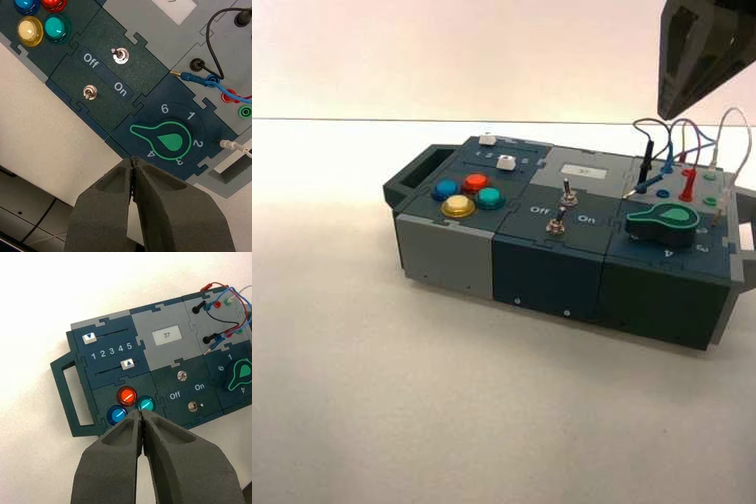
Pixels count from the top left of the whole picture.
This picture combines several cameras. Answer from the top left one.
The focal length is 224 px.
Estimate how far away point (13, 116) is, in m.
0.40
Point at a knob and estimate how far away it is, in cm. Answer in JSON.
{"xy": [167, 138], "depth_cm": 23.5}
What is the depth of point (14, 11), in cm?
26.3
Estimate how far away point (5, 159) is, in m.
0.42
